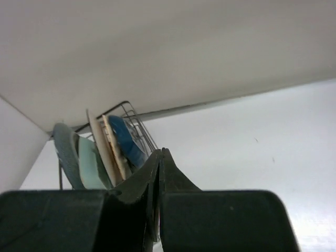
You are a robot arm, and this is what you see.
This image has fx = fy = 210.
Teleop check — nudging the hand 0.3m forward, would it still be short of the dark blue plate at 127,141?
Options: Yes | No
No
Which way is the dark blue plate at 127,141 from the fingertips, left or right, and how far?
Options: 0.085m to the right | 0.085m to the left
0.085m to the left
